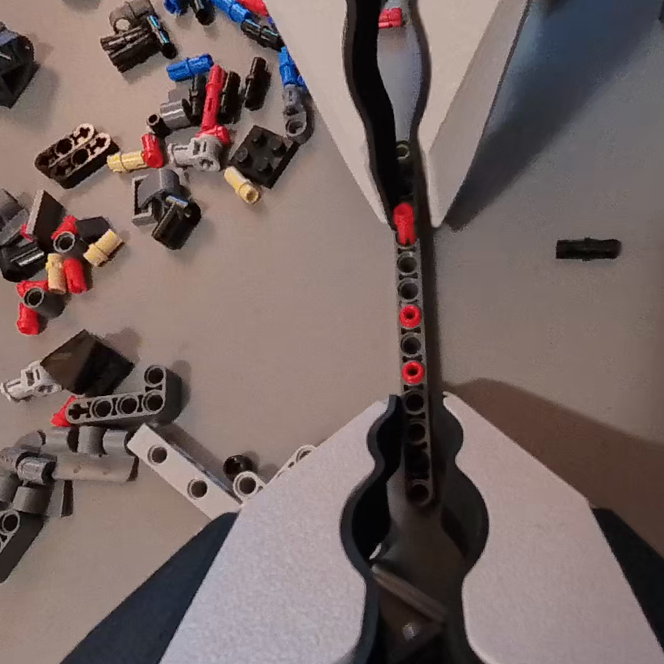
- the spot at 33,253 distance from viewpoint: 20.4 cm
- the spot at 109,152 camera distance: 21.8 cm
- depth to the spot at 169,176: 20.0 cm
